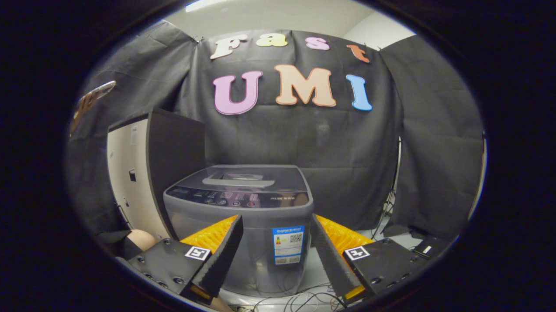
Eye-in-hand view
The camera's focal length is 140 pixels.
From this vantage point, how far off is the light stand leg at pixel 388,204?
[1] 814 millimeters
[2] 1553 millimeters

1

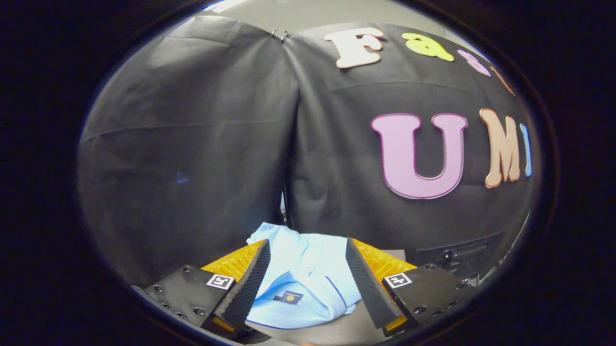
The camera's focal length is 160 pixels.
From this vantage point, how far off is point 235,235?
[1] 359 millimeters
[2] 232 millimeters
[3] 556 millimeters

1

